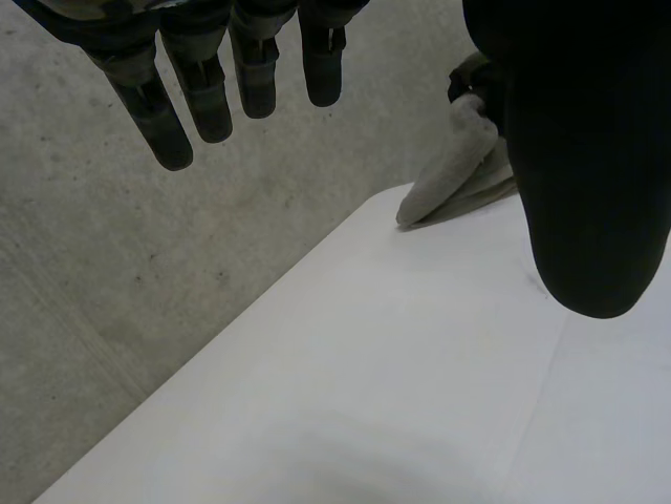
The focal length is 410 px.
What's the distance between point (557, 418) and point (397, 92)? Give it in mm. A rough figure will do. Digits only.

1009

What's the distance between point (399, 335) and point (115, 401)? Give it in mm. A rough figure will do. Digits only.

441

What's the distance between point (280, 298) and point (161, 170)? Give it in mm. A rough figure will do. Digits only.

285

